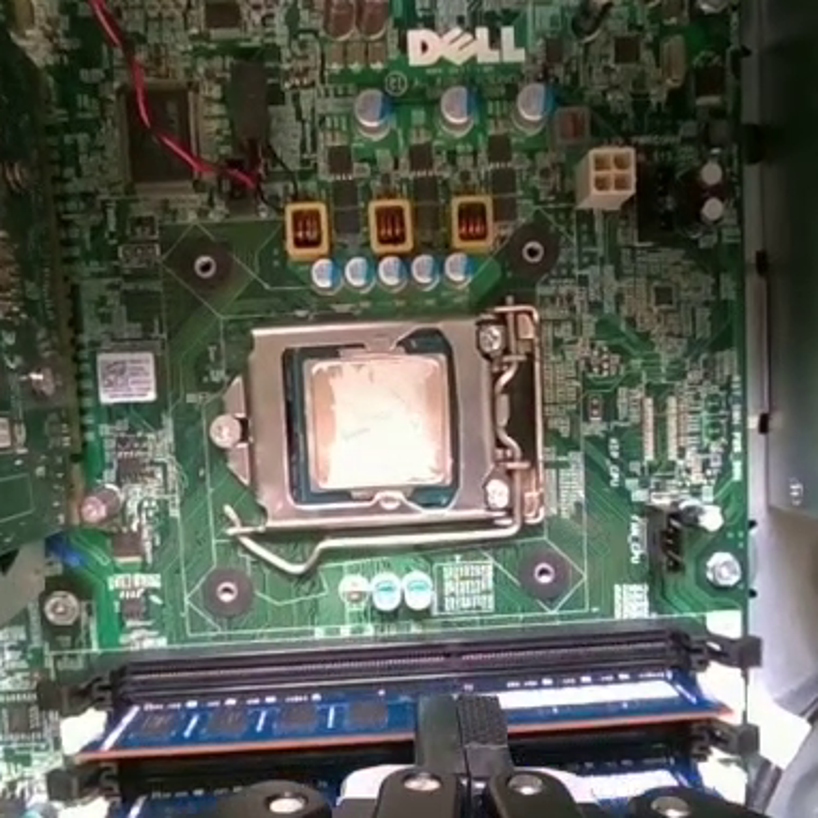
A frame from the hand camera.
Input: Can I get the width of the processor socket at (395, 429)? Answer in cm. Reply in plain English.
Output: Measured across, the processor socket at (395, 429) comes to 5cm.
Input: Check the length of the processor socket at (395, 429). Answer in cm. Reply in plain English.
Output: The length of the processor socket at (395, 429) is about 7cm.
